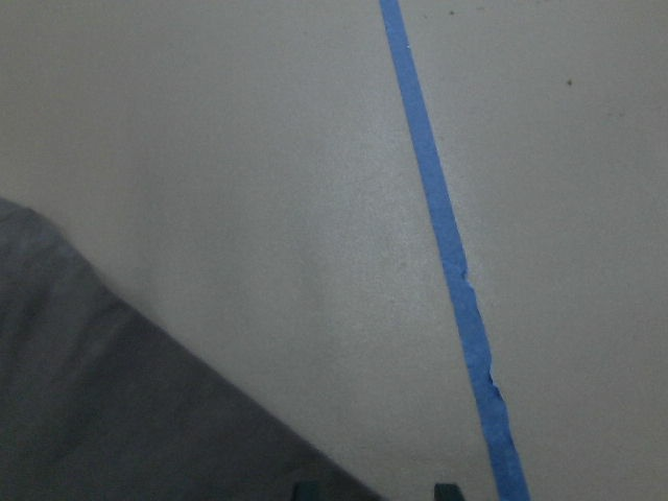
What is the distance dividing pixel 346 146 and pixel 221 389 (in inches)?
4.72

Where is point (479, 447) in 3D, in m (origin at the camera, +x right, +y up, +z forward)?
(0.050, -0.068, 0.167)

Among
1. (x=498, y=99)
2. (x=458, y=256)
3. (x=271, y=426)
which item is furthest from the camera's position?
(x=498, y=99)

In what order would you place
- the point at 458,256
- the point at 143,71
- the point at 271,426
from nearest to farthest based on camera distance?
the point at 271,426 < the point at 458,256 < the point at 143,71

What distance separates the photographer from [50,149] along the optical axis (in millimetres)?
233

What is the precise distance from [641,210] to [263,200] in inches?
6.36

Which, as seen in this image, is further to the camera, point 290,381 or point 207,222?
point 207,222

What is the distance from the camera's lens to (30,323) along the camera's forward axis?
19.2 cm

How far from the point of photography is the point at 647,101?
0.23 m

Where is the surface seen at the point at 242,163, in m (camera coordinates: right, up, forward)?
(-0.043, 0.040, 0.224)

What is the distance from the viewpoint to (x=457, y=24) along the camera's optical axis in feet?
0.84

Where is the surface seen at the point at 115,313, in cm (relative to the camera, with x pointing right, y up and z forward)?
(-8.8, -2.6, 19.3)

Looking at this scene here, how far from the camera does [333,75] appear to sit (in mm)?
245

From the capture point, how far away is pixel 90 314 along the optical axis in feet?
0.63

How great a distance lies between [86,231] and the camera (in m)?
0.21

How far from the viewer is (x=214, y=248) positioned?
206 millimetres

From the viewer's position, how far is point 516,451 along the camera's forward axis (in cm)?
16.5

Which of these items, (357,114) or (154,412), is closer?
(154,412)

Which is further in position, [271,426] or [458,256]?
[458,256]

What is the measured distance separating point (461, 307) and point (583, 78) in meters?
0.14

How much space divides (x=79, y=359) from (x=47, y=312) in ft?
0.08

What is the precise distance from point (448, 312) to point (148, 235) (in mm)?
131

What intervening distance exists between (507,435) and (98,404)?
14.8 centimetres
